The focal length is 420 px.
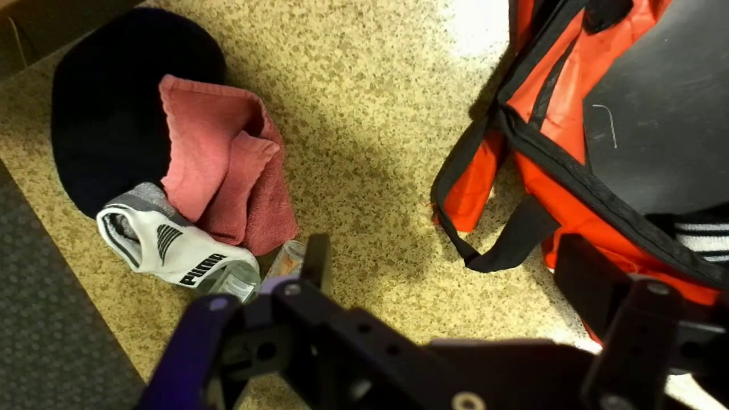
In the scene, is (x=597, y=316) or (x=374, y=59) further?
(x=374, y=59)

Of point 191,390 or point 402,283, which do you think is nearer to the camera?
point 191,390

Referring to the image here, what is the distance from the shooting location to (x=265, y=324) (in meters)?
0.110

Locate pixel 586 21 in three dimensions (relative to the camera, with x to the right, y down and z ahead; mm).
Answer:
(174, -146, 331)

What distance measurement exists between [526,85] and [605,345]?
0.283 metres

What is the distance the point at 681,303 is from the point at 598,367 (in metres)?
0.052

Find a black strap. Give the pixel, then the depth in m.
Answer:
(512, 240), 0.336 m

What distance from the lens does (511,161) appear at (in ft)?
1.339

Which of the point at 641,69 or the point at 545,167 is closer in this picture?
the point at 545,167

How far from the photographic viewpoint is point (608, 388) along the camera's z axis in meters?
0.073

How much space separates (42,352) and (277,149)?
2.269ft

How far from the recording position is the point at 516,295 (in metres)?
0.447

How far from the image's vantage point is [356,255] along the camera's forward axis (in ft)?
1.479

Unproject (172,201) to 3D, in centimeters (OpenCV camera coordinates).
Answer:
(-17.6, -0.4, 37.8)

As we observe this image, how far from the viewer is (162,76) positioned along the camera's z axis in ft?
1.204

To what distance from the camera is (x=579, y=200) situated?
1.066 feet

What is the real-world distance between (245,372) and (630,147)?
406 millimetres

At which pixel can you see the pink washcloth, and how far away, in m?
[210,154], 0.374 m

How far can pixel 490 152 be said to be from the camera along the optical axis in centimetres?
38.7

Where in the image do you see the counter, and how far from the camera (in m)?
(364,159), 0.422 m
